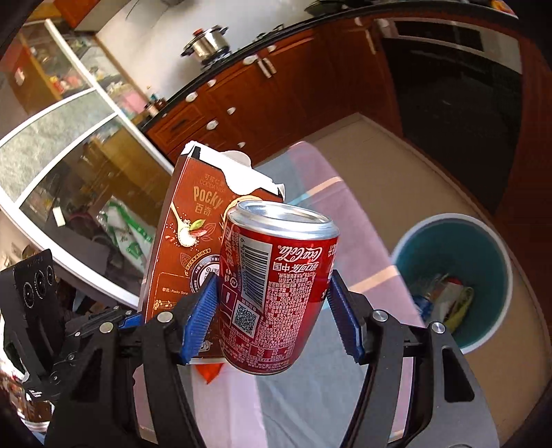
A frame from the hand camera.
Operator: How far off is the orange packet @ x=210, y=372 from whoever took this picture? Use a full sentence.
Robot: The orange packet @ x=210, y=372 appears at a camera distance of 0.252 m.
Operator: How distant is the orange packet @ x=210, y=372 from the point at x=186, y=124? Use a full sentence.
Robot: The point at x=186, y=124 and the orange packet @ x=210, y=372 are 1.258 m apart.
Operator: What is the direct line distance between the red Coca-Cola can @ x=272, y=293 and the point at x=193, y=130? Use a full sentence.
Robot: Measured in 3D, the distance from the red Coca-Cola can @ x=272, y=293 to the point at x=193, y=130 is 1.305 m.
